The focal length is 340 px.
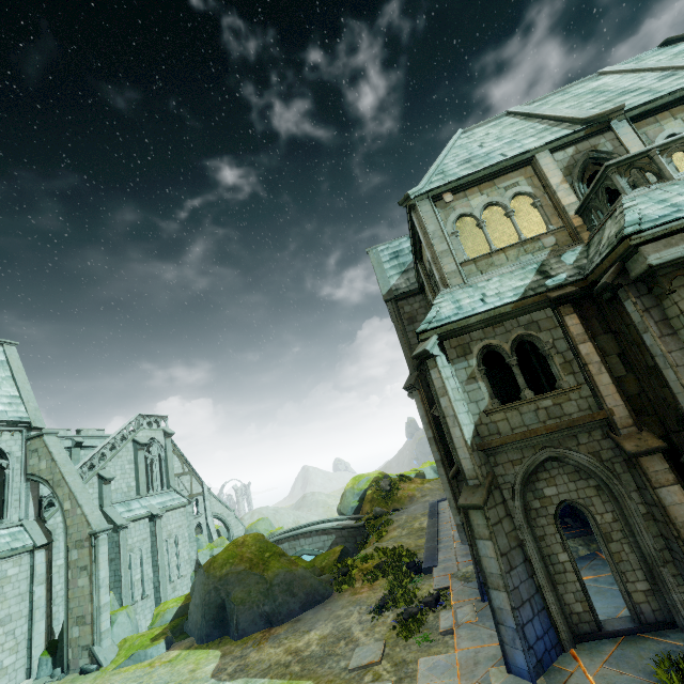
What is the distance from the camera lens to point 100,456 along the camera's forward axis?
25.5 m

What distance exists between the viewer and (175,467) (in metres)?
35.5

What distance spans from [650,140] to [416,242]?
8382 mm

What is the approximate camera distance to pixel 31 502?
18953 mm

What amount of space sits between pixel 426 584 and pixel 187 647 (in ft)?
36.2

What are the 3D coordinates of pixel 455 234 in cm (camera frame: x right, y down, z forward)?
(414, -391, 1245)

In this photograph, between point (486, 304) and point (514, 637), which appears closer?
point (514, 637)

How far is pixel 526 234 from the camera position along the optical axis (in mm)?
24703

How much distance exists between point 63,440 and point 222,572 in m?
17.2

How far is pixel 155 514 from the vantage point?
25562mm

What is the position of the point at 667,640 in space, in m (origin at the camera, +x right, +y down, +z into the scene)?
(7.21, 6.62, 7.57)

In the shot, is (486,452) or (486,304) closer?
(486,452)

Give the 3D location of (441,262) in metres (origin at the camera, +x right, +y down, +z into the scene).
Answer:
(3.56, -2.84, 12.19)

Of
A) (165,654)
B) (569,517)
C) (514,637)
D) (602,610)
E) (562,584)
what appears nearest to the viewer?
(514,637)

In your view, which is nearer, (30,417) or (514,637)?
(514,637)

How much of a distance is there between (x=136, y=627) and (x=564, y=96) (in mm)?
34482

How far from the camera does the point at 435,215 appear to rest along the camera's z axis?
12.7 meters

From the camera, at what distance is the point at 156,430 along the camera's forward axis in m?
30.2

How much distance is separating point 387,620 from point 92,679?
13.2 m

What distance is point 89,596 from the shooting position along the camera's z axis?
16453mm

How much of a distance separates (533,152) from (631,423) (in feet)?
31.5

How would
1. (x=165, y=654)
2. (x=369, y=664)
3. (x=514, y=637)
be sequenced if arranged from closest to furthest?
(x=514, y=637) < (x=369, y=664) < (x=165, y=654)

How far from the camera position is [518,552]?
864 cm
